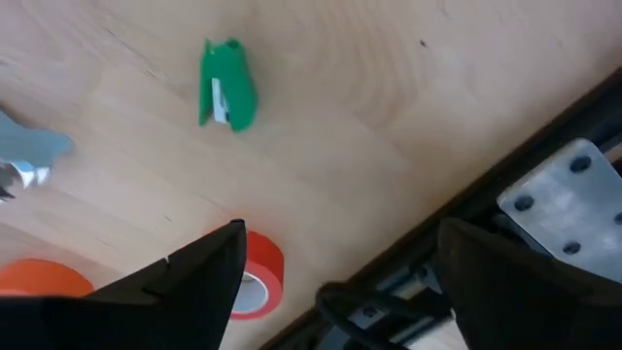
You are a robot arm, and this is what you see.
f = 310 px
**Tell the distance of the fingers tips to the green stapler remover. Report lengths in cm. Digits only.**
8.0

